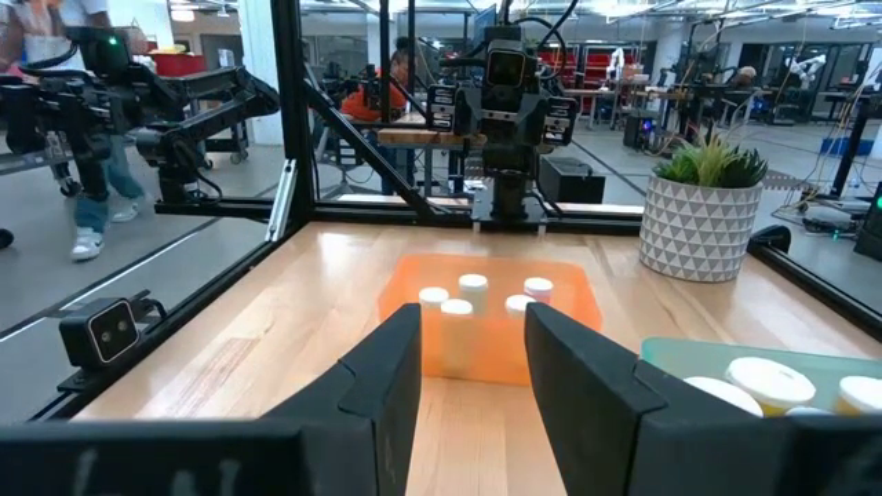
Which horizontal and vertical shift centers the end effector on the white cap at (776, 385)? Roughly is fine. 202 mm right, 122 mm down
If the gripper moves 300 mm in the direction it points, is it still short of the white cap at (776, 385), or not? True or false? false
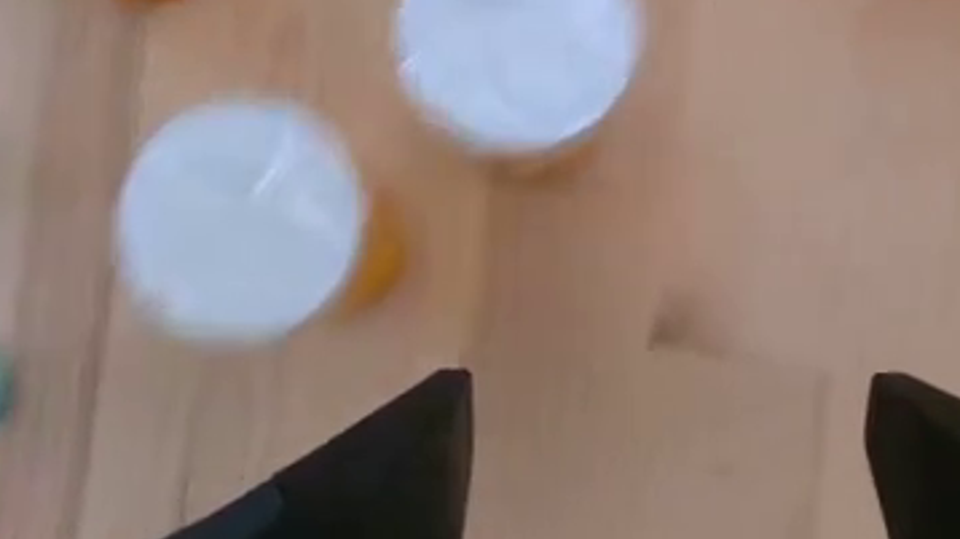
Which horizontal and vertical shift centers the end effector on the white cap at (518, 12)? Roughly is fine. 23 mm left, 46 mm up
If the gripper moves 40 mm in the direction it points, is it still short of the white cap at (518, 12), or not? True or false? true
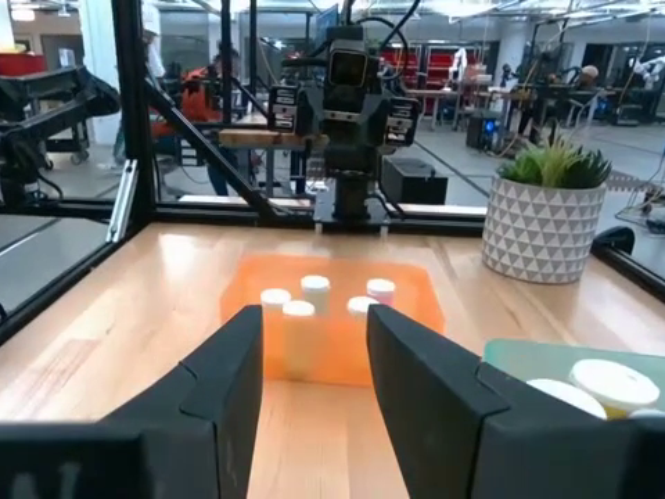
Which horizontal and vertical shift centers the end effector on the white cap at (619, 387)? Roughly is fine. 202 mm right, 122 mm down
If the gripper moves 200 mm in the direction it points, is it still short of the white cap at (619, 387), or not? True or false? false
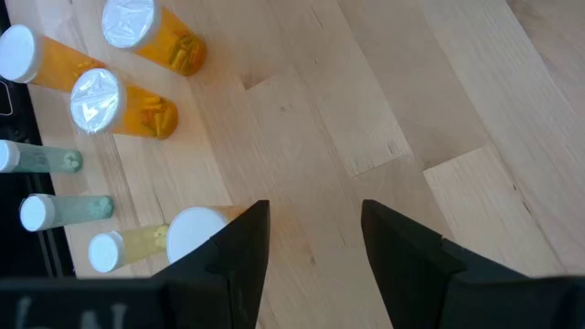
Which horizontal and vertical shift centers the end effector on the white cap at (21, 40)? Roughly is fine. 221 mm left, 66 mm up
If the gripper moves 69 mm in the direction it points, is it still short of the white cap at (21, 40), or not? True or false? true
